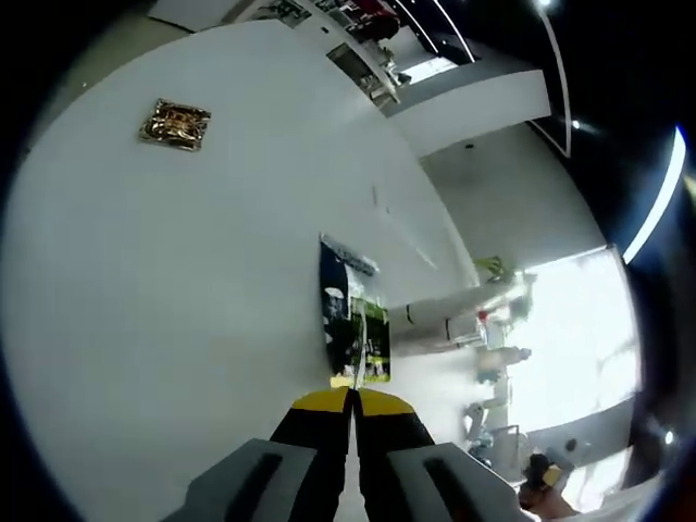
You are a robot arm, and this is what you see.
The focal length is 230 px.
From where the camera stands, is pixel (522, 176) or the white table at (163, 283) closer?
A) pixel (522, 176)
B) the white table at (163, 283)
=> B)
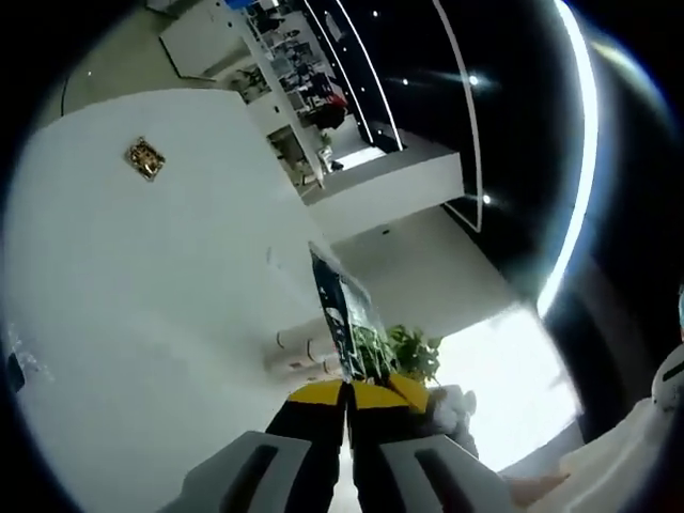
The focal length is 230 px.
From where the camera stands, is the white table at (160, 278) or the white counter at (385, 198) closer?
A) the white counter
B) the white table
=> B)
